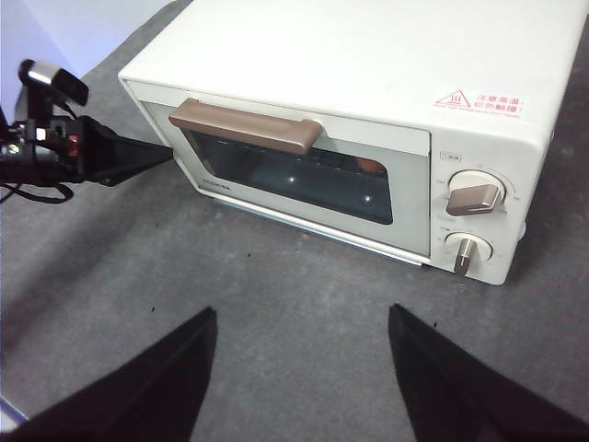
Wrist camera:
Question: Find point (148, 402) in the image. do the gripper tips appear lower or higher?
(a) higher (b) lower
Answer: a

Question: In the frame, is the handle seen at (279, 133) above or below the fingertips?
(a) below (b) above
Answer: b

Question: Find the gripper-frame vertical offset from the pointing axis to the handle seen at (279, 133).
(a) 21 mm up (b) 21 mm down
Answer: a

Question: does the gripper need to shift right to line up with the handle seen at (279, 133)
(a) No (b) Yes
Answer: a

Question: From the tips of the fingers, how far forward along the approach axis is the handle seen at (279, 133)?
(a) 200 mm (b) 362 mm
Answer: a

